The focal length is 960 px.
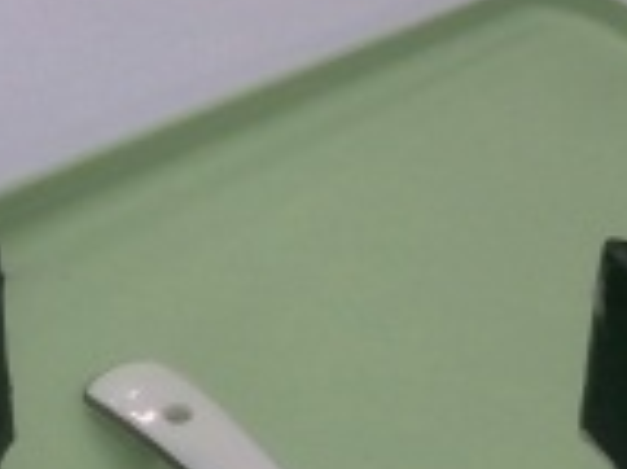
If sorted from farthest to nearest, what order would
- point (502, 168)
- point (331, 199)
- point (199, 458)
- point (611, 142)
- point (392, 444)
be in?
point (611, 142) → point (502, 168) → point (331, 199) → point (392, 444) → point (199, 458)

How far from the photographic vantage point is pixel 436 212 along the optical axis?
0.862ft

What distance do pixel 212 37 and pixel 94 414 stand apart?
6.13 inches

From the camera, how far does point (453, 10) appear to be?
338 mm

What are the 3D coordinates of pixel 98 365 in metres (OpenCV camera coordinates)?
(-0.043, 0.026, 0.186)

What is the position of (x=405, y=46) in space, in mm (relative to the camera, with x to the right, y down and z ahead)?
(29, -62, 317)

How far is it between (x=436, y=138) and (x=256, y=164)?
65 mm

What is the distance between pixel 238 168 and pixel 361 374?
0.225ft

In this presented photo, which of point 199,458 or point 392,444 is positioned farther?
point 392,444

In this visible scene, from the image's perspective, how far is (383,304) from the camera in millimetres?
228

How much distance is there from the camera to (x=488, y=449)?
0.205 meters

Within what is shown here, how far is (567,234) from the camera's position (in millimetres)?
276

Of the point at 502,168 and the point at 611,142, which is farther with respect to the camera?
the point at 611,142

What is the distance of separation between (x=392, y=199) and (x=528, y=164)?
5.8 centimetres

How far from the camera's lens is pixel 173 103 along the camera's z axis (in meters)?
0.265

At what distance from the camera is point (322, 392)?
0.201 metres

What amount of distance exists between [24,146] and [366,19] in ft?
0.494

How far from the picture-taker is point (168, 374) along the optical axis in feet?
0.613

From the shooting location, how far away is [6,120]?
9.32 inches

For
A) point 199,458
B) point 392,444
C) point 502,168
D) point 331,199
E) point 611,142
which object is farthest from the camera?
point 611,142

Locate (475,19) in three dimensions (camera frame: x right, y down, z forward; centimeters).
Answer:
(5.7, -7.7, 35.0)

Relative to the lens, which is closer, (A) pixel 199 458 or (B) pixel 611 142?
(A) pixel 199 458

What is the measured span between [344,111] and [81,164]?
95 millimetres
